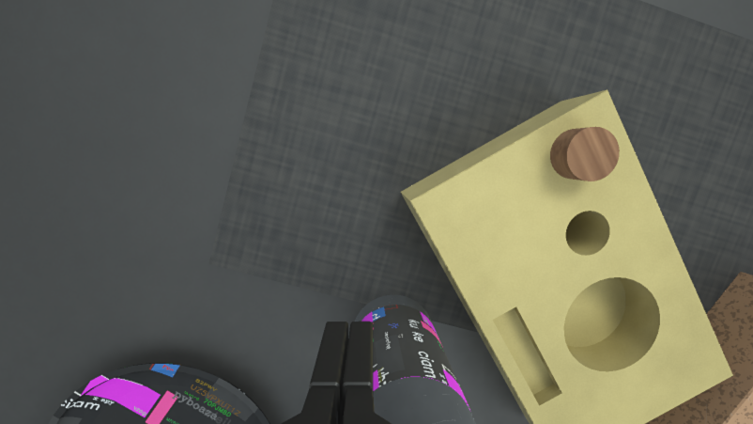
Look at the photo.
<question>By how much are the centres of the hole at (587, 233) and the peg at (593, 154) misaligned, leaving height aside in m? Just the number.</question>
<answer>0.042</answer>
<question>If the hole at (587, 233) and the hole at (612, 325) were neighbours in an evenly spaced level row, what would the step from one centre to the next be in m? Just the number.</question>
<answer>0.054</answer>
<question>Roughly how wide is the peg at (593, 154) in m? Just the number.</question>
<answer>0.025</answer>
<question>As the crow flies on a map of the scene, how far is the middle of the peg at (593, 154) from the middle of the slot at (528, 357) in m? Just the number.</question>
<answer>0.110</answer>
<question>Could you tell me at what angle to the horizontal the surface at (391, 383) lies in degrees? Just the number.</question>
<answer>89</answer>
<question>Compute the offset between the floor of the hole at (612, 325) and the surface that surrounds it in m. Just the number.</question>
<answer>0.025</answer>
